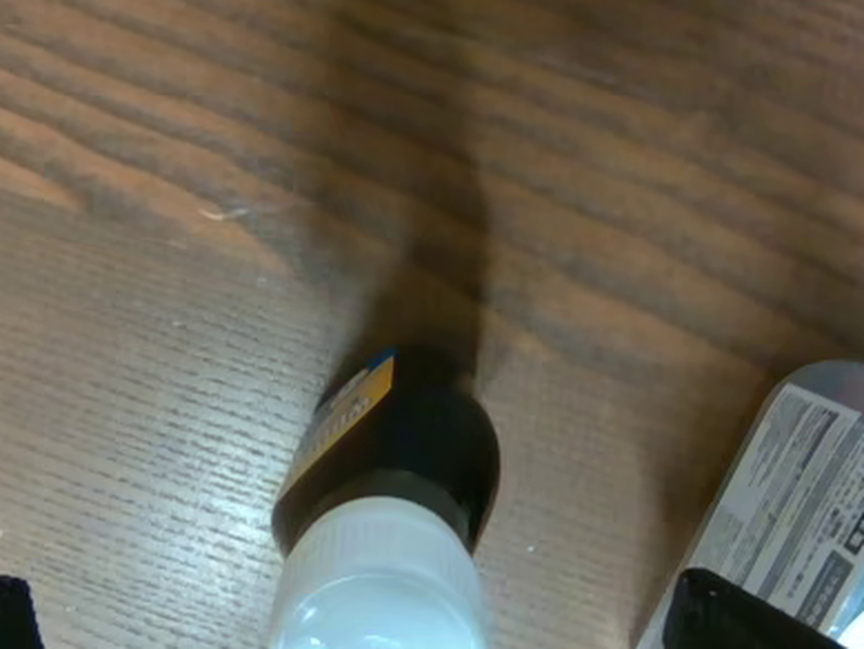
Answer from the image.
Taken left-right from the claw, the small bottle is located 1.0 cm right.
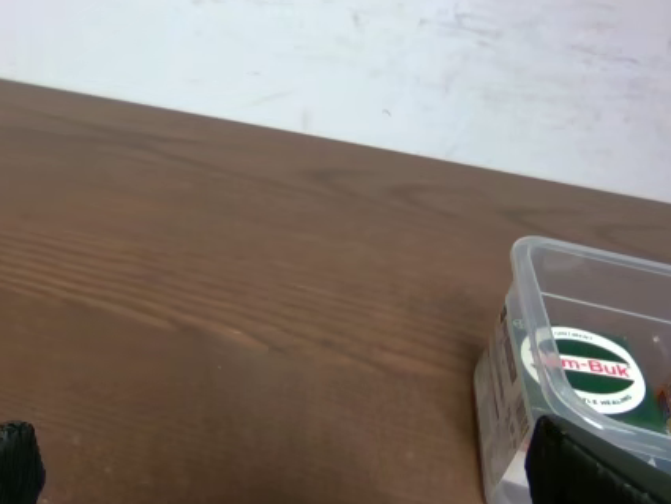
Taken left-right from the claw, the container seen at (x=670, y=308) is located 22.7 cm right.
